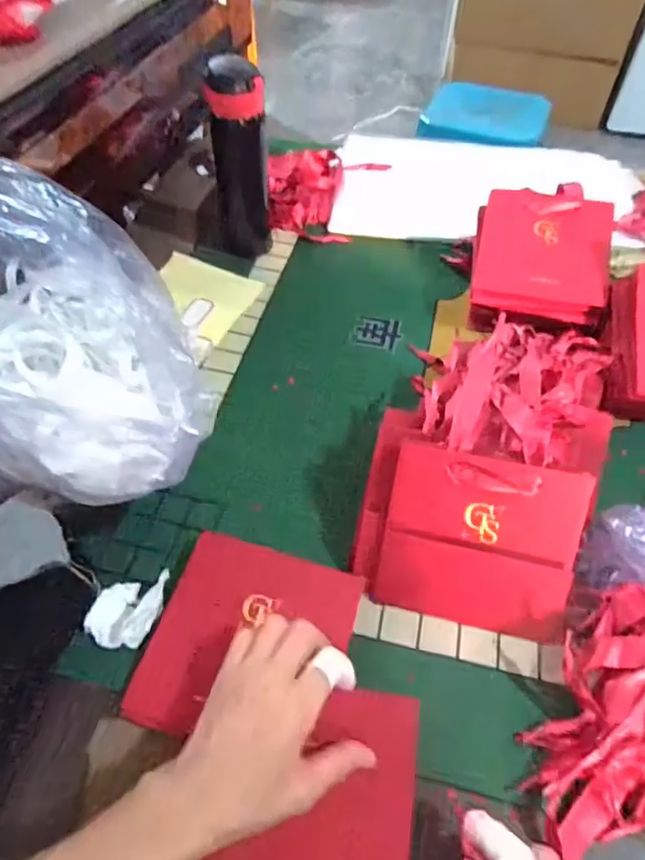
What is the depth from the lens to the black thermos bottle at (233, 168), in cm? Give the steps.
Edge pixels: (233, 53), (242, 258)
Physical span across the line of sight ≈ 24.3 cm
Apparent span = √((242 - 233)² + (258 - 53)²) = 205 px
Focal length ≈ 560 px
Depth = focal length × physical span / apparent span = 560 × 24.3 / 205 = 66.4 cm
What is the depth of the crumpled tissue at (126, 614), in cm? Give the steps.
Edge pixels: (164, 569), (113, 650)
Physical span across the line of sight ≈ 7.5 cm
Apparent span = √((164 - 113)² + (650 - 569)²) = 96 px
Depth = focal length × physical span / apparent span = 560 × 7.5 / 96 = 43.8 cm
